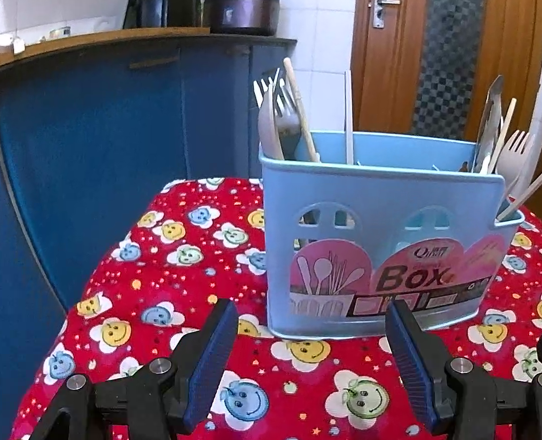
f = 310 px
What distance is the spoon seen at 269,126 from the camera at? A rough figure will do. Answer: Around 150 mm
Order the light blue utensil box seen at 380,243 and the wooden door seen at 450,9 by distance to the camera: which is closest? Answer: The light blue utensil box
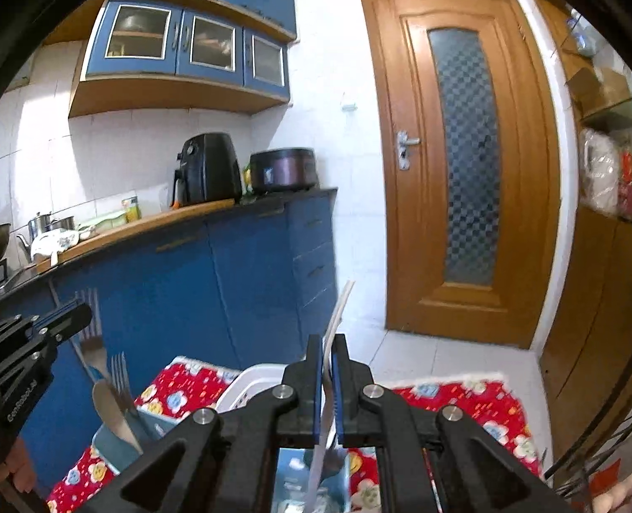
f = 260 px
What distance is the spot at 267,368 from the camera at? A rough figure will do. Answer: Around 279 mm
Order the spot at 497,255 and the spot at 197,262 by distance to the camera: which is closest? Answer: The spot at 197,262
